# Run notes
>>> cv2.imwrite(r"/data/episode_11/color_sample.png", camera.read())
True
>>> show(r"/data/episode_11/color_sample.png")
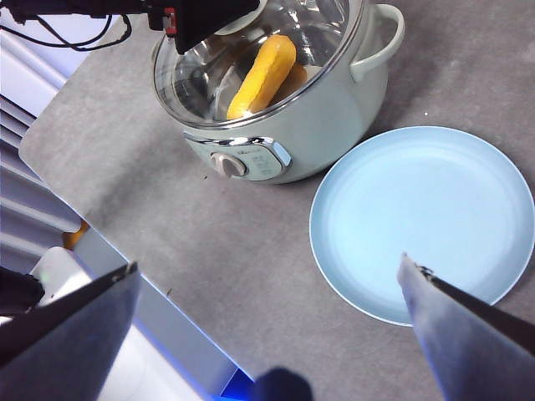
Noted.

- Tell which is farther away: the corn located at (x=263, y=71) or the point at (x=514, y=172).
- The corn located at (x=263, y=71)
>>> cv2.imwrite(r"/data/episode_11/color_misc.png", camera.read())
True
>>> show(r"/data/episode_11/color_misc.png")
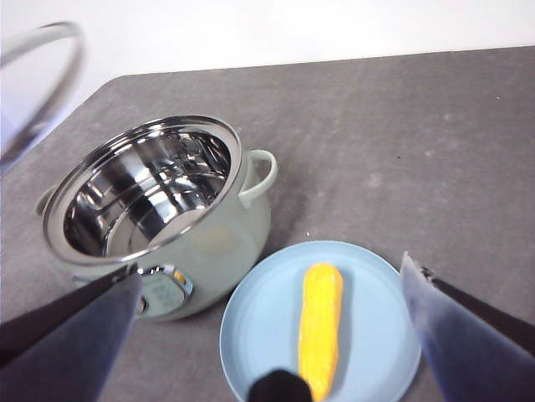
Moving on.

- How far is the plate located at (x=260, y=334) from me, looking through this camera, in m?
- 0.401 meters
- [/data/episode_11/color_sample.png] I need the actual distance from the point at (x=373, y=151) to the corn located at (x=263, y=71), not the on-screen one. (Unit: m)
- 0.155 meters
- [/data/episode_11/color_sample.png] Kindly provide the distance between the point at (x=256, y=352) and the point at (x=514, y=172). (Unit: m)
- 0.298 meters
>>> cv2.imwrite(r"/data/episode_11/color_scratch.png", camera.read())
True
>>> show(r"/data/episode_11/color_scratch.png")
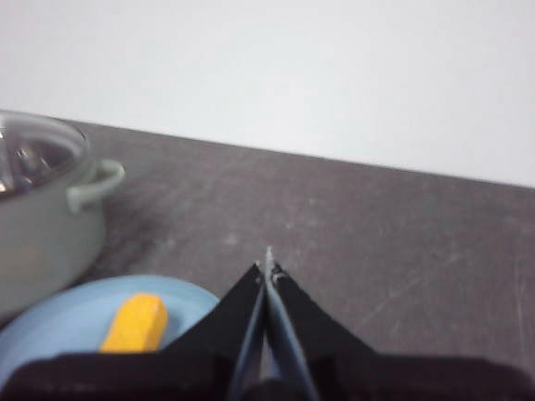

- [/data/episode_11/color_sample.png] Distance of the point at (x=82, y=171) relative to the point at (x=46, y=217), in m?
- 0.991 meters
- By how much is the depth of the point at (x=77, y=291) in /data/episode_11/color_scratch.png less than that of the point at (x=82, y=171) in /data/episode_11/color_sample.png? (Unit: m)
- 0.241 meters
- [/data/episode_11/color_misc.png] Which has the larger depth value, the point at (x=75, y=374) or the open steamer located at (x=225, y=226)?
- The open steamer located at (x=225, y=226)
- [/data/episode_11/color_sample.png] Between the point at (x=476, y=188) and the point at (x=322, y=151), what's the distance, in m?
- 0.151 meters
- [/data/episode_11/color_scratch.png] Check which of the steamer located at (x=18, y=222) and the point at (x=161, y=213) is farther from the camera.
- The point at (x=161, y=213)
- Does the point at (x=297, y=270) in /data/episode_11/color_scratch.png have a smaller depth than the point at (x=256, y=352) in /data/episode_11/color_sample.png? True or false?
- False
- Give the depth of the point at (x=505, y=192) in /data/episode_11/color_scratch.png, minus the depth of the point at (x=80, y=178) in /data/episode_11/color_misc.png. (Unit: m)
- 0.251 meters
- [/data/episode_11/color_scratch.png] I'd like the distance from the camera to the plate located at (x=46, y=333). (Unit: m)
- 0.365 meters
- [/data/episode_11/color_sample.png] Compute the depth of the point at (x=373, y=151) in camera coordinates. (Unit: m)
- 0.411 meters
